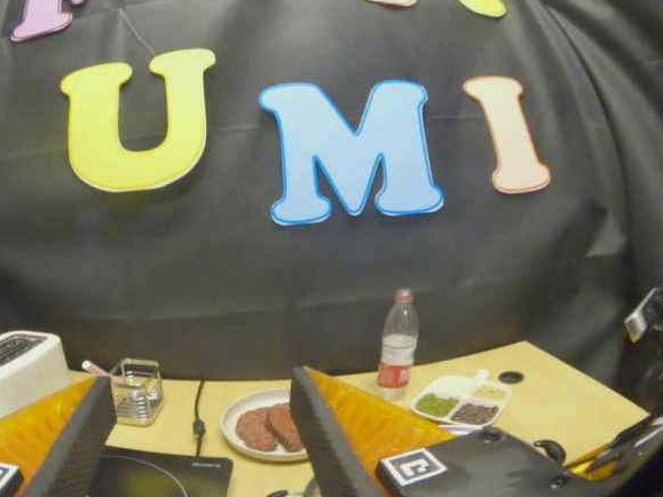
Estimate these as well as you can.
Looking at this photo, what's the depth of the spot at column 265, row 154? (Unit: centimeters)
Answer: ~71.2 cm
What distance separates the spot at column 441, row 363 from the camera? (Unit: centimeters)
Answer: ~78.5 cm
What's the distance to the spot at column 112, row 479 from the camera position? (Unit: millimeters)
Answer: ~313 mm
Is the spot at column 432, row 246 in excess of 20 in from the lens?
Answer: Yes
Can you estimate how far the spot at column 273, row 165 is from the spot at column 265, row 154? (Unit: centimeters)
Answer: ~3.2 cm
